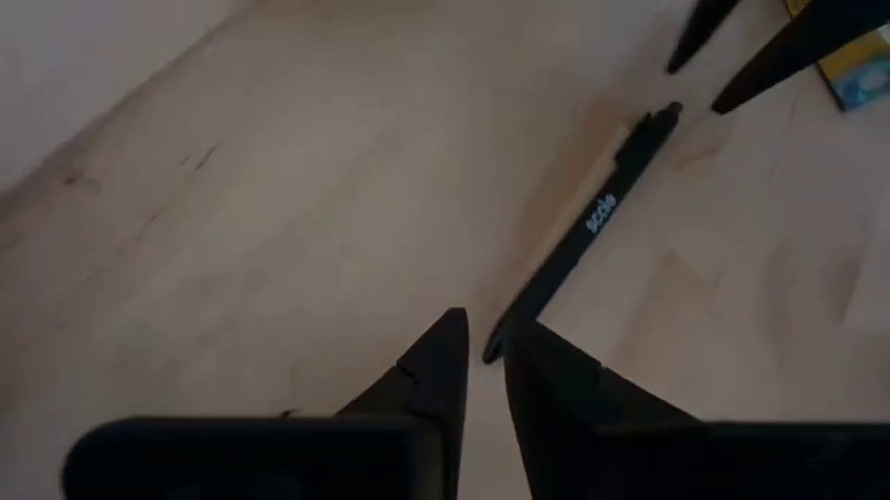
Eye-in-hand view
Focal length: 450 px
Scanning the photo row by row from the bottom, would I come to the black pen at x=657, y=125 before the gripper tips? no
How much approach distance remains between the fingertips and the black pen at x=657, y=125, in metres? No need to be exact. 0.11 m
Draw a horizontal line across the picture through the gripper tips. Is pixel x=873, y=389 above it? no
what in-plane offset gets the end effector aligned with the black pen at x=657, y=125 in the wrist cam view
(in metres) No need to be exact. 0.08 m right / 0.04 m up
